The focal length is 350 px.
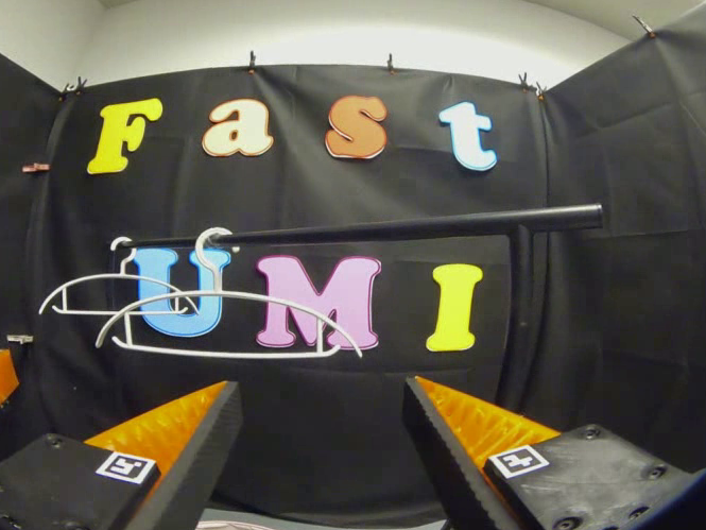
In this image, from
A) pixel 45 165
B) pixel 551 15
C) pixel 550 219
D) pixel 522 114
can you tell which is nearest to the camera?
pixel 550 219

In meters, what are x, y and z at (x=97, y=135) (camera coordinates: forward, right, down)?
(0.896, -0.935, -0.518)

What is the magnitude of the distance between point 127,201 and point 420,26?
68.81 inches

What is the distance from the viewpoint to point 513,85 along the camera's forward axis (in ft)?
3.726

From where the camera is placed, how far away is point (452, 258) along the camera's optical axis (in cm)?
99.7

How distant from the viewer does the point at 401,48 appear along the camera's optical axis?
4.307ft

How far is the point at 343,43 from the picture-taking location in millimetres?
1329

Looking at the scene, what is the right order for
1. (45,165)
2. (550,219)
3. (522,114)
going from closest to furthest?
(550,219) → (45,165) → (522,114)

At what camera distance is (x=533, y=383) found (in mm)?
990

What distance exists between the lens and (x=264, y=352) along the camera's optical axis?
91.1 centimetres

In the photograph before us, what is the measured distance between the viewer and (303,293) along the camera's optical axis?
0.929m

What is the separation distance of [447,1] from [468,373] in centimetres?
227.8

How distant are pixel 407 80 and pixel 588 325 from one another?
1139 mm

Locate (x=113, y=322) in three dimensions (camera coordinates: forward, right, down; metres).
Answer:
(0.381, -0.328, 0.102)

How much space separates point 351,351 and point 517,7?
8.610 feet

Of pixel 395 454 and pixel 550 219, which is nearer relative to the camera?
pixel 550 219

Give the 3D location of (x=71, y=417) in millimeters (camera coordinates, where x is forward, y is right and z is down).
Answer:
(804, -999, 698)

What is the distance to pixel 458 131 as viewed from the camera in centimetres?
105.6

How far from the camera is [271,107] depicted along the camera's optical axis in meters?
0.989

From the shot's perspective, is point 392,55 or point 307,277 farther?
point 392,55

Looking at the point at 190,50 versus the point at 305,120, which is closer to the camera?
the point at 305,120

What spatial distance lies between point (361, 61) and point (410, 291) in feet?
3.684

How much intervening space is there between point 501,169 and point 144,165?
4.003 feet
